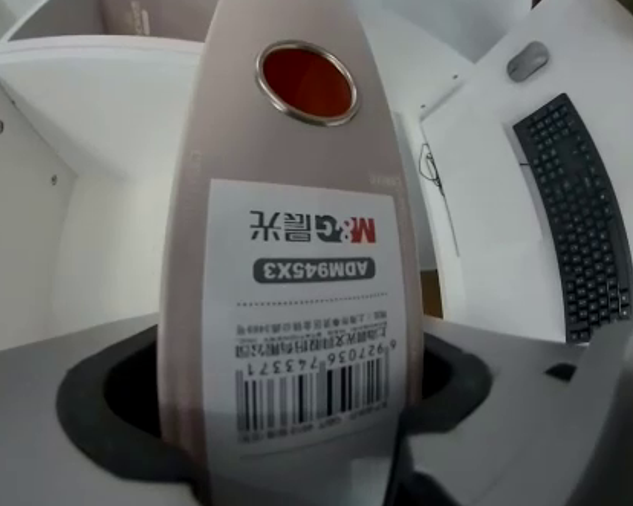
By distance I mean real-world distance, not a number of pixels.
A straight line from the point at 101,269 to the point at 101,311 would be 5.8 cm long.
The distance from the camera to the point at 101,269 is 24.5 cm.
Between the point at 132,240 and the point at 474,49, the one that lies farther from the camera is the point at 474,49.
